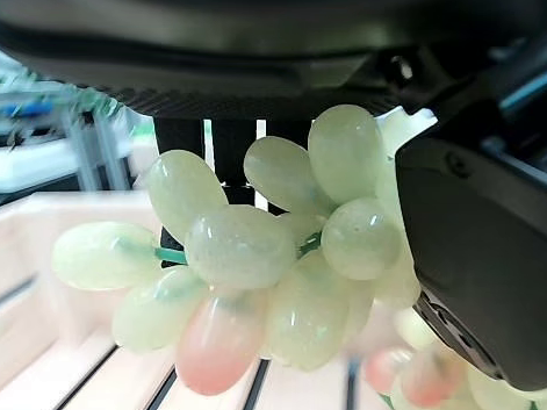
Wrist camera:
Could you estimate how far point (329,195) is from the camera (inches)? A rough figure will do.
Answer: 4 in
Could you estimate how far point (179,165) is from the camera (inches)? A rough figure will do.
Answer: 4 in
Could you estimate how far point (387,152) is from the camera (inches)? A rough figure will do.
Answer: 4 in
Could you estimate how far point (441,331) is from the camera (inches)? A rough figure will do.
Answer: 4 in
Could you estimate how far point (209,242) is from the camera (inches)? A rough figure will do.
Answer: 3 in
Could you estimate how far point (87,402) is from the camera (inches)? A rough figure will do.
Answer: 9 in
